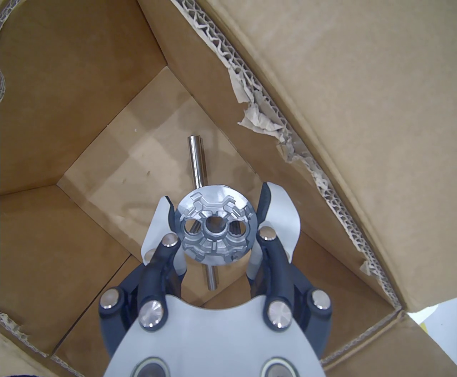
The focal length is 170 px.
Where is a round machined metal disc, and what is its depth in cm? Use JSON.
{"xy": [218, 241], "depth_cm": 11.1}
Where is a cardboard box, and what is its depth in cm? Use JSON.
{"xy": [105, 98], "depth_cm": 16.9}
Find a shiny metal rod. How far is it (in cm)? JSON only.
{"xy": [195, 149], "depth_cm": 21.7}
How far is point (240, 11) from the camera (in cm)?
6.5
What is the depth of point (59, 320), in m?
0.14
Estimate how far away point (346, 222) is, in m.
0.10
